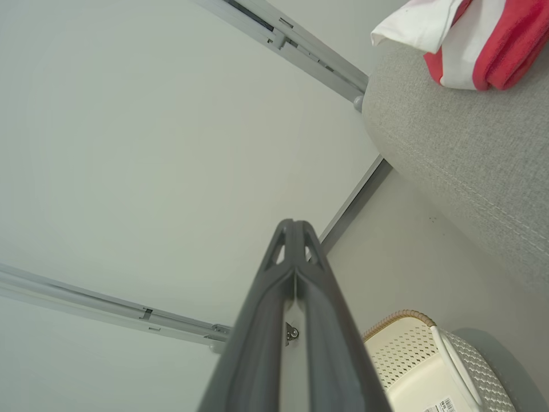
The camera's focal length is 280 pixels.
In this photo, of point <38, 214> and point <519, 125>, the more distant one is point <38, 214>.
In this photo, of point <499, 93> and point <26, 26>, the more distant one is point <26, 26>.
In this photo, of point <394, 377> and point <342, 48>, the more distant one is point <342, 48>.
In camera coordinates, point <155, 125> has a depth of 0.745 m.
